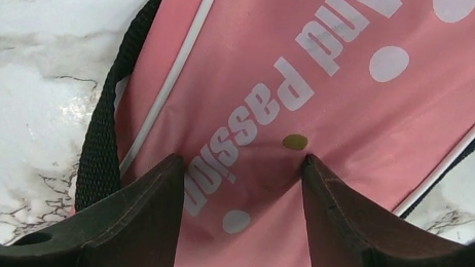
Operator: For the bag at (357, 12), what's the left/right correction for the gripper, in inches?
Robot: 1.4 in right.
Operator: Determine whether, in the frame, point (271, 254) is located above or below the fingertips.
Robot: Below.
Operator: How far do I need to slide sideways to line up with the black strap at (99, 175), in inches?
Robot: 2.0 in left.
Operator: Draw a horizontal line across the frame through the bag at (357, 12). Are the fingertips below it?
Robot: Yes.
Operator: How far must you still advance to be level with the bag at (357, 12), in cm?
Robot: 2.3 cm.
